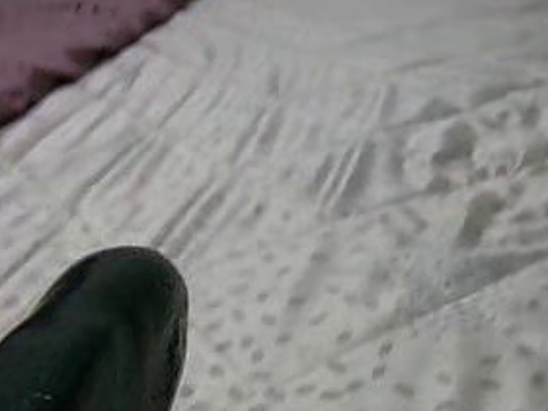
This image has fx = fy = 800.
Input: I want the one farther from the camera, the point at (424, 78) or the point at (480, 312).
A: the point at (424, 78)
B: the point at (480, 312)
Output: A
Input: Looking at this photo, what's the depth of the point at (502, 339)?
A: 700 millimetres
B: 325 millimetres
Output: B
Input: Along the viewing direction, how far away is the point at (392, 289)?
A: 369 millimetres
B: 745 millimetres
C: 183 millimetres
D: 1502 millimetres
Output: A
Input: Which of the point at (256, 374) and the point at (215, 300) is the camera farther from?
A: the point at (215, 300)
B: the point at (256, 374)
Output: A
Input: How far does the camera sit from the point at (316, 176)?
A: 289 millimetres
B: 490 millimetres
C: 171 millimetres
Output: B
